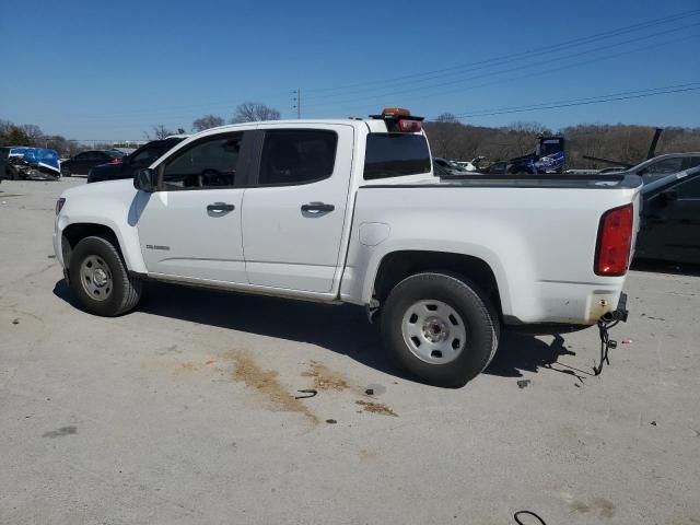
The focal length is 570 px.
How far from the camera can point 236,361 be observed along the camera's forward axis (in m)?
4.68

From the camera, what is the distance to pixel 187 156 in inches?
205

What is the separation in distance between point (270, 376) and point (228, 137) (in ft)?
6.94

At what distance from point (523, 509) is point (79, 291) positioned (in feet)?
15.7

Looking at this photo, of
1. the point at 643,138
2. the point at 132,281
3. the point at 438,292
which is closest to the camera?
the point at 438,292

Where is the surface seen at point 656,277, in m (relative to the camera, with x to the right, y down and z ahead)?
(4.23, 0.20, 7.92)

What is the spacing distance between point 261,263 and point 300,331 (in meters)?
0.97

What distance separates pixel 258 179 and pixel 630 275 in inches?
226

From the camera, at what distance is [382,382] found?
4.29 m

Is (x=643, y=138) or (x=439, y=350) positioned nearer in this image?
(x=439, y=350)

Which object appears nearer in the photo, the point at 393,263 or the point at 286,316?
the point at 393,263

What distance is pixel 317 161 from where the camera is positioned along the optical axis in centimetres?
454

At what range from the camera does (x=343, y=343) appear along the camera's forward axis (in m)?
5.14

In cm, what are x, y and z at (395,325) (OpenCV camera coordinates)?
(33, 46, 421)

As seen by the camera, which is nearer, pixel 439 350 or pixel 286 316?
pixel 439 350

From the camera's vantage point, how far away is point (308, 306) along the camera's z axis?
6.30 meters

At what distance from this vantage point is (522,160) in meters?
22.7

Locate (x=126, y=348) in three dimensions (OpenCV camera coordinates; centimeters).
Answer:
(-192, 74, 492)

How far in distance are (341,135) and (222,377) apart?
81.9 inches

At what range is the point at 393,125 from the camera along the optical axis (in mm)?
4957

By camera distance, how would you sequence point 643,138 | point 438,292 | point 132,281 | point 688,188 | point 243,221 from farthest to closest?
1. point 643,138
2. point 688,188
3. point 132,281
4. point 243,221
5. point 438,292

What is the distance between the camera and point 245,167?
4852mm

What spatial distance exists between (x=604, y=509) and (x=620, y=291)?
1.49 m
